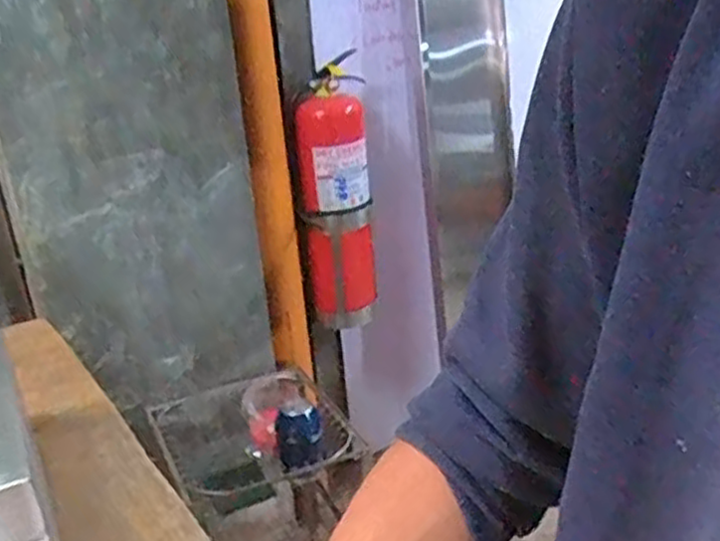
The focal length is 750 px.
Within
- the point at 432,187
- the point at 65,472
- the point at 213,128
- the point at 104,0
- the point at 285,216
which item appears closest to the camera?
the point at 65,472

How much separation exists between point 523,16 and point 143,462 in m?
1.45

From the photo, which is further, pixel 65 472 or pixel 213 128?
pixel 213 128

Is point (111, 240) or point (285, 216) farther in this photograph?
point (285, 216)

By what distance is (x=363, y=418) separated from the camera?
1918mm

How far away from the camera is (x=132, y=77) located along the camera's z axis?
1.26 meters

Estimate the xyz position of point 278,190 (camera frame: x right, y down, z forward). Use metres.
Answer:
(-0.169, -0.167, 1.559)

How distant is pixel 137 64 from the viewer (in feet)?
4.14

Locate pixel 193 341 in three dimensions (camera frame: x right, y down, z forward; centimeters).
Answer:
(-32.3, 13.8, 145.0)

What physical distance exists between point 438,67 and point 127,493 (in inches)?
48.89

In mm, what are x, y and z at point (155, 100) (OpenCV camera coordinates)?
(-353, -293, 1293)

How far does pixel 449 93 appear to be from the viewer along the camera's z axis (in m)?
1.80

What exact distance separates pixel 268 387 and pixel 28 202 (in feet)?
1.78

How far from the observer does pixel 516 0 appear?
183.6 cm

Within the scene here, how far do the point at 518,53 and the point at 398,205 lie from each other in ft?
1.63

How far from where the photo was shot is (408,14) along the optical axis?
166.8cm

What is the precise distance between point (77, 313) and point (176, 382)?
0.24m

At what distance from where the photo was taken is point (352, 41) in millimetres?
1624

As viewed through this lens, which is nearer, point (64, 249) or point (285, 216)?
point (64, 249)

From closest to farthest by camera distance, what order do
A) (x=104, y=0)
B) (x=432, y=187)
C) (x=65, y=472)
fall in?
1. (x=65, y=472)
2. (x=104, y=0)
3. (x=432, y=187)

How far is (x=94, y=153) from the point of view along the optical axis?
126.4 centimetres

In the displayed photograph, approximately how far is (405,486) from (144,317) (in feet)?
3.51

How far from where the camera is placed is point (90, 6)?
120.4 centimetres
